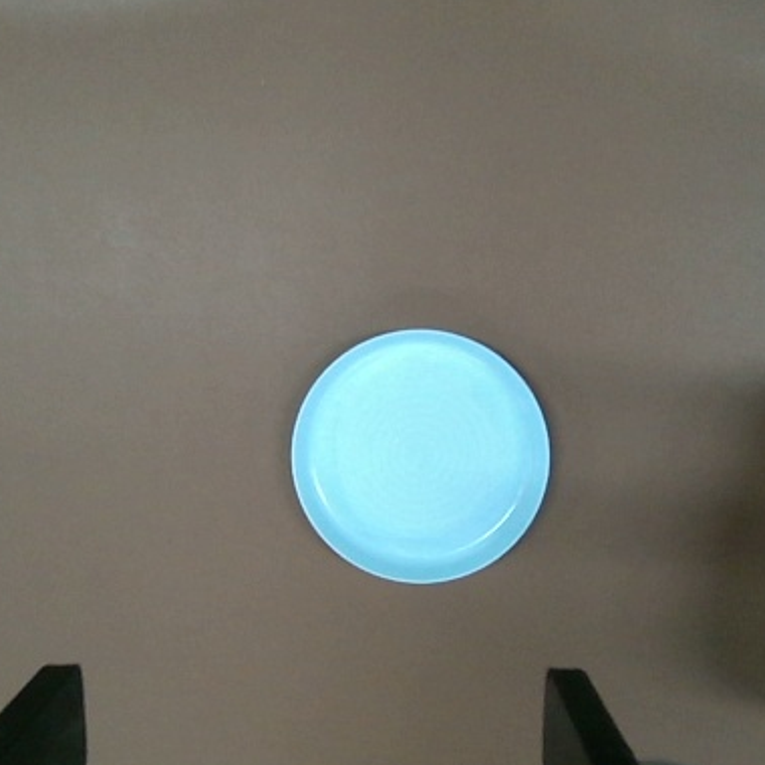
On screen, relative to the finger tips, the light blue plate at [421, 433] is higher.
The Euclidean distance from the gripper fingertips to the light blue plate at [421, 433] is 42 cm.
